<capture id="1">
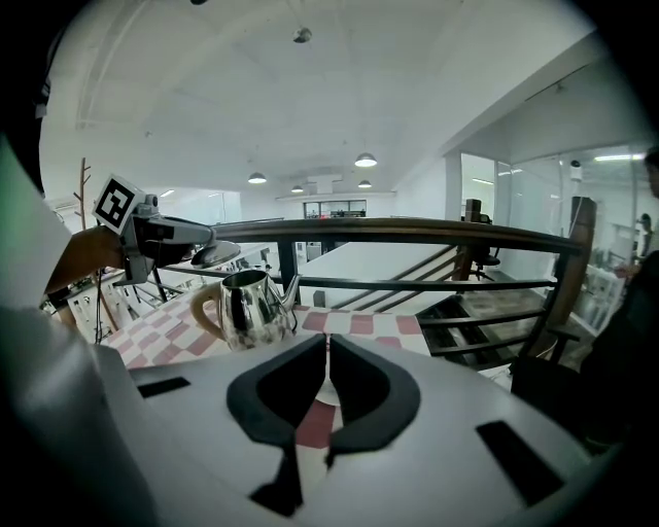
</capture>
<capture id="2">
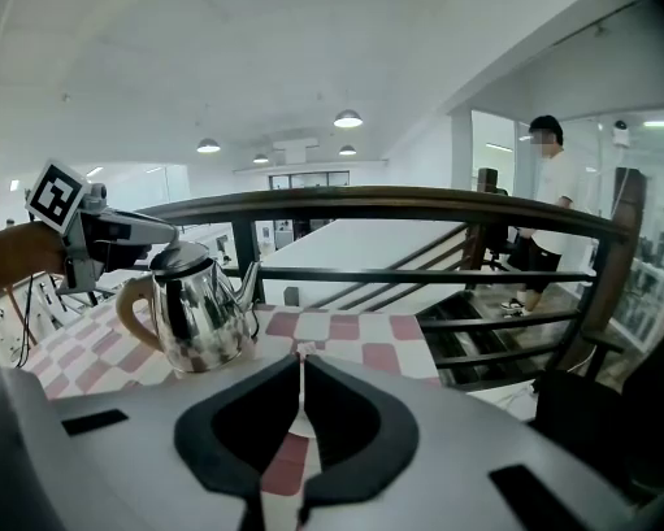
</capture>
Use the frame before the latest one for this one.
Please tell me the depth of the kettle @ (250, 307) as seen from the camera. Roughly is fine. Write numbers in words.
two hundred sixty-nine millimetres

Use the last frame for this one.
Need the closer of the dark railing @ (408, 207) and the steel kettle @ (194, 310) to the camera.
the steel kettle

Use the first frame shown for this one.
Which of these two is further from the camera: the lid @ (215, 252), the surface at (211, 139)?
the surface at (211, 139)

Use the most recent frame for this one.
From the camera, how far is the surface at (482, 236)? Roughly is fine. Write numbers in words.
one thousand seven hundred fifty-nine millimetres

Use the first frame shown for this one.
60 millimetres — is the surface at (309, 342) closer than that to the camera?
no

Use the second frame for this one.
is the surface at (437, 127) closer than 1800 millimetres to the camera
no

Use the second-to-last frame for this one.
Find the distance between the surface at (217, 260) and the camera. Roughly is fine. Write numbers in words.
two hundred twenty-seven millimetres

